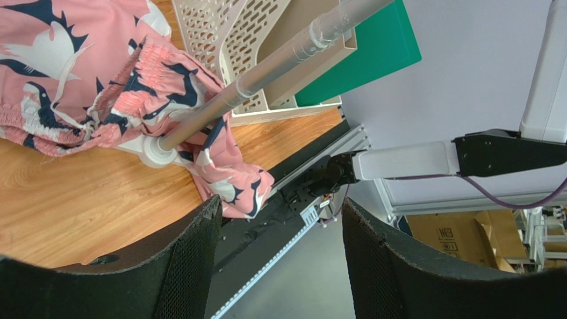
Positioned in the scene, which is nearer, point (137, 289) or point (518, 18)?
point (137, 289)

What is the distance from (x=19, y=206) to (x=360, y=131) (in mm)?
803

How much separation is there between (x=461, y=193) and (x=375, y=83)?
38.8 centimetres

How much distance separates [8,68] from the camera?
1.209 ft

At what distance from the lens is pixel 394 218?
3.193 ft

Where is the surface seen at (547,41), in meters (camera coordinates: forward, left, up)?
(0.377, -0.330, 0.147)

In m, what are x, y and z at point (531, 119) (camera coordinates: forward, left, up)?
(0.396, -0.327, 0.053)

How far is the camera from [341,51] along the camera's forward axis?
403 millimetres

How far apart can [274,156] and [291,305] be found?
0.318 m

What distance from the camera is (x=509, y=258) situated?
2.372 metres

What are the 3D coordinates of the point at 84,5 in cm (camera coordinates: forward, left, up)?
(41.3, 27.3, 21.2)

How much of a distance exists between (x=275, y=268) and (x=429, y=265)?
1.927 feet

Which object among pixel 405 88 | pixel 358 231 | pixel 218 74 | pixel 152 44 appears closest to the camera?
pixel 358 231

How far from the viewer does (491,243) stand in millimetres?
2266

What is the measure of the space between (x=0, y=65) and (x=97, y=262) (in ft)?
1.437

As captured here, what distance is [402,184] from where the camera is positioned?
0.935m

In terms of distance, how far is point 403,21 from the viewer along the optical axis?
1.632 ft

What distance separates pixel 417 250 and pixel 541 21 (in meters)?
0.761

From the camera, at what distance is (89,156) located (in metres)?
0.434

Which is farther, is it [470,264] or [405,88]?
[405,88]

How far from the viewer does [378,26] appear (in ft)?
1.632

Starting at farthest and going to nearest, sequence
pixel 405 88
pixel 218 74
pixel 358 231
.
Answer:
pixel 405 88
pixel 218 74
pixel 358 231
